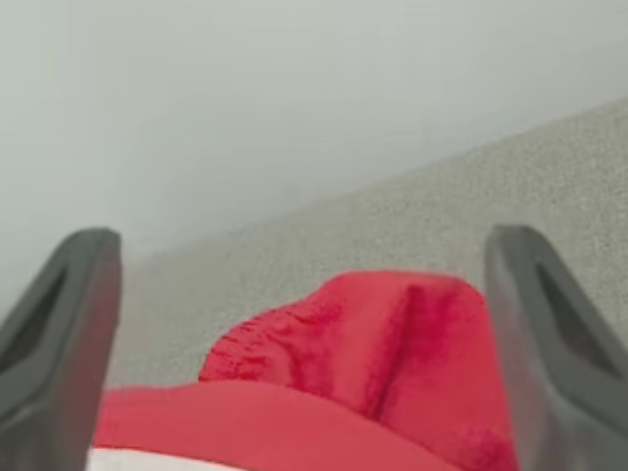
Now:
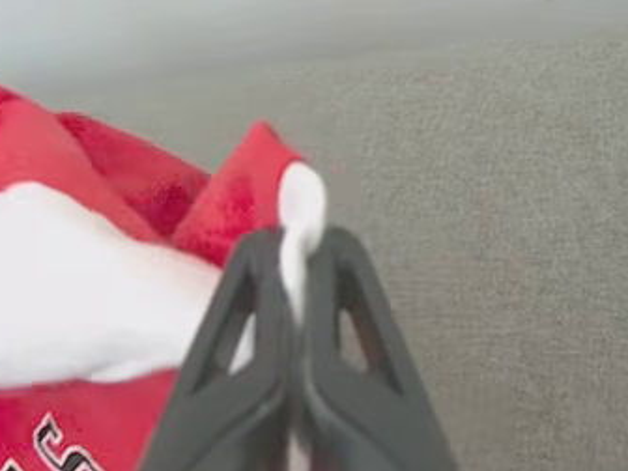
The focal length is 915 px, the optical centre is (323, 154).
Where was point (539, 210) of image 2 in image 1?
[414, 257]
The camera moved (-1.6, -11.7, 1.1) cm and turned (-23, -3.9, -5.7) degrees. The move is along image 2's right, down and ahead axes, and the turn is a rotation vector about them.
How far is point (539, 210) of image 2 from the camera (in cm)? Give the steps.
In image 1: (414, 257)
Lens distortion: small
Corrected for the turn = (414, 257) rotated by (23, 3.9, 5.7) degrees = (490, -106)
Shift in y = -106 - 210 = -316 px
Pixels from centre = -106 - 154 = -260 px
Depth = (focal length * move down - pixels from centre * move ahead) / shift = (915 * (-11.7) - (-260) * 1.1) / (-316) = (-10705.5 - (-286)) / (-316) = -10419.5 / (-316) = 33.0 cm
